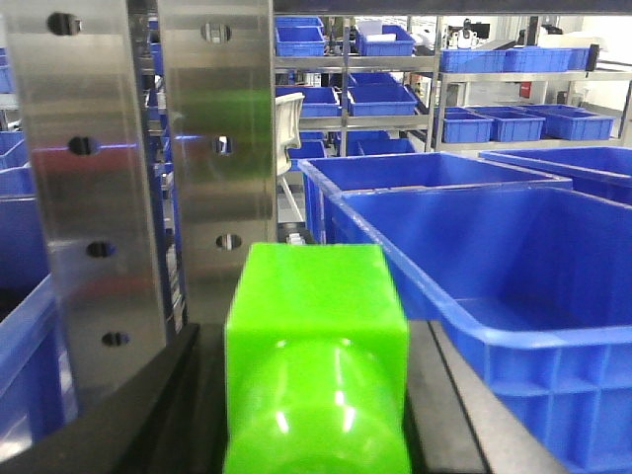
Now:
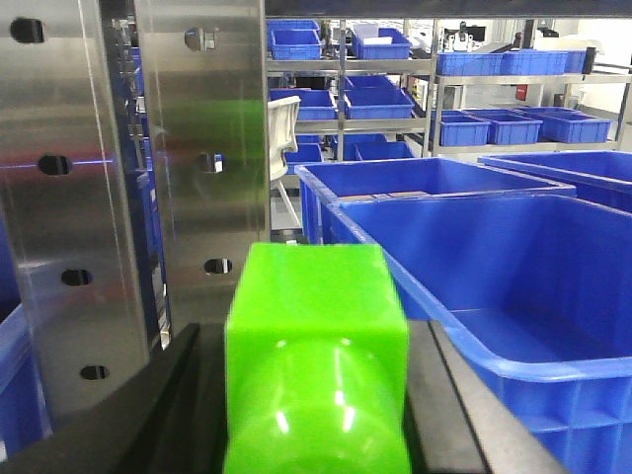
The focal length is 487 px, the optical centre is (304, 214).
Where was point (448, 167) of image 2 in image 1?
[449, 161]
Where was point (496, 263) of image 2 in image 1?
[493, 253]
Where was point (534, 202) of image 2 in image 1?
[531, 194]
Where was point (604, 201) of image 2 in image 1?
[600, 194]
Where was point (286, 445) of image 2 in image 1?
moved
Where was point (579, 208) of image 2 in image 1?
[574, 200]
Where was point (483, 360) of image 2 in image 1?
[470, 329]
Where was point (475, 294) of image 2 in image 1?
[473, 283]
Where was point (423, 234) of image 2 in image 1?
[422, 224]
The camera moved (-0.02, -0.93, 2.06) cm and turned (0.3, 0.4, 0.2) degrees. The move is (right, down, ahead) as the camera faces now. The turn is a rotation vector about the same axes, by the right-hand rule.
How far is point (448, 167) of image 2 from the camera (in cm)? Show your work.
Same point in image 1: (449, 161)
Lens distortion: small
Without the rotation = (449, 161) rotated by (-0.3, -0.4, -0.2) degrees = (445, 163)
Parallax in y = 163 - 167 = -4 px, too small to triangulate
Depth ≈ 100.2 cm
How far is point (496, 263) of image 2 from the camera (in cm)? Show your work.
Same point in image 1: (493, 253)
Lens distortion: small
Without the rotation = (493, 253) rotated by (-0.3, -0.4, -0.2) degrees = (489, 255)
Parallax in y = 255 - 263 = -8 px, too small to triangulate
Depth ≈ 65.6 cm
